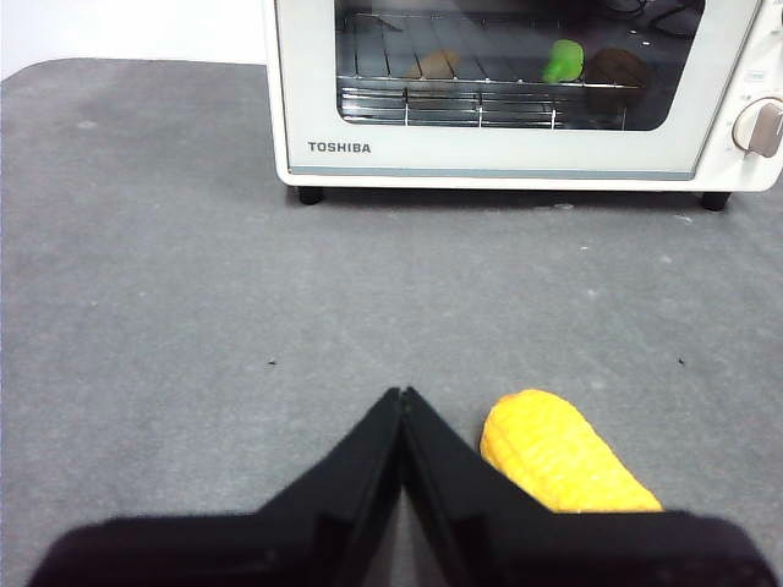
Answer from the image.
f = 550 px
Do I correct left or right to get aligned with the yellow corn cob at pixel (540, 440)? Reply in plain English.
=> I'm going with right.
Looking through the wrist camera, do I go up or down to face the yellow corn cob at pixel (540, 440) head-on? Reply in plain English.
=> In the picture, down.
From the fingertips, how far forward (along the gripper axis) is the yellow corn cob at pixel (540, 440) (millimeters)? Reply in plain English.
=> 72 millimeters from the fingertips.
